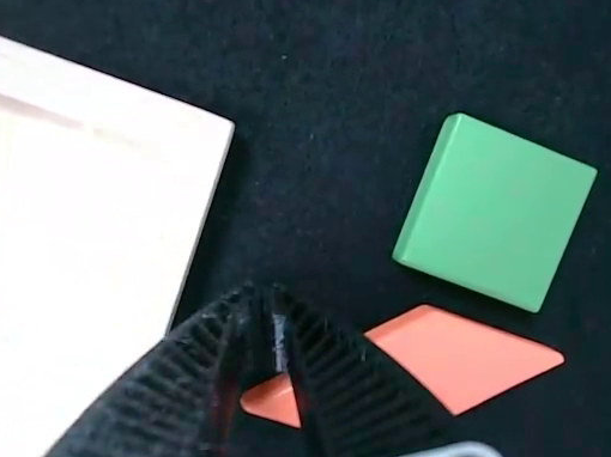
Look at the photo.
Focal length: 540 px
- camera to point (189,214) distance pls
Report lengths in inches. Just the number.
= 4.8
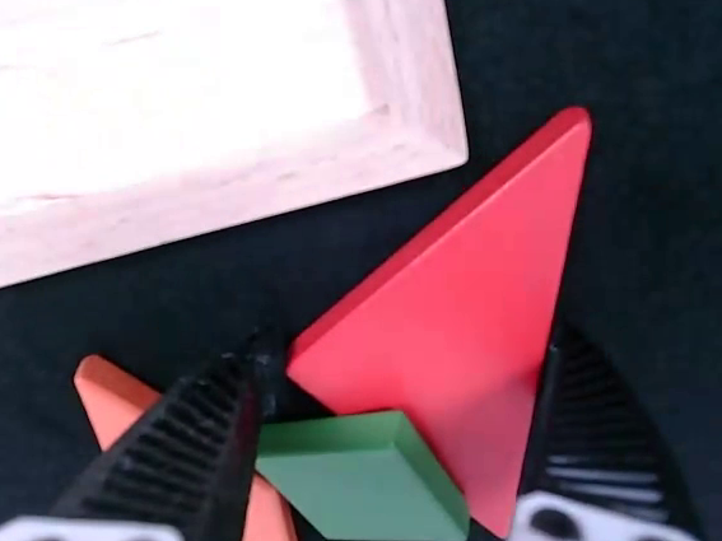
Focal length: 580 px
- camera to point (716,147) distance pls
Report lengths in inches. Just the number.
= 4.1
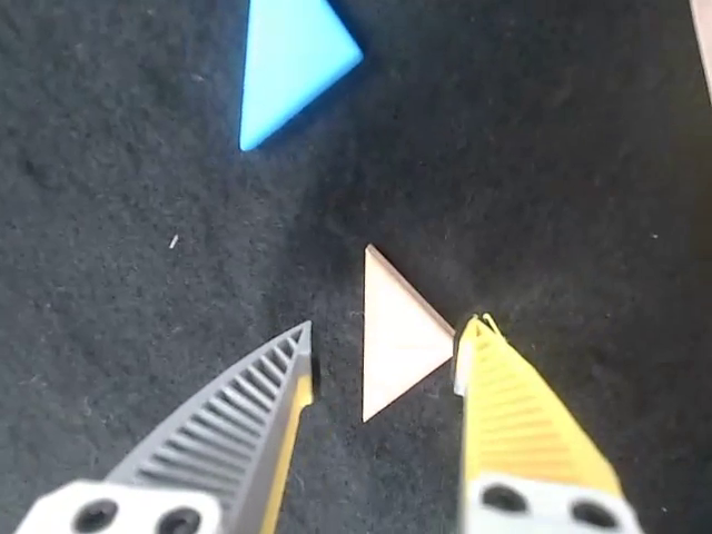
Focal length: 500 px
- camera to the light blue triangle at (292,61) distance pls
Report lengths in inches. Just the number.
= 4.1
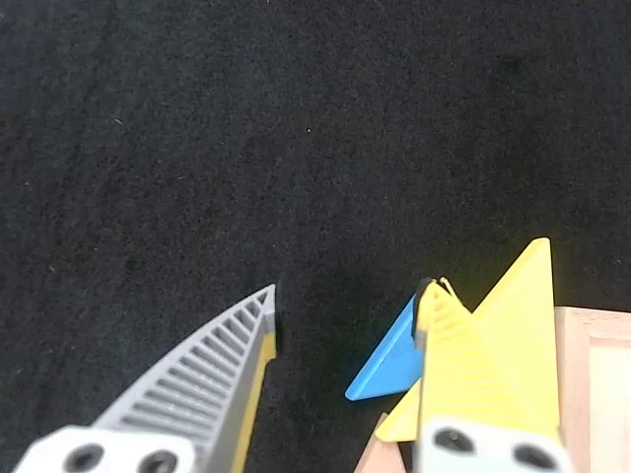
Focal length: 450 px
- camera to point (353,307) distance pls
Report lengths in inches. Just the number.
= 6.3
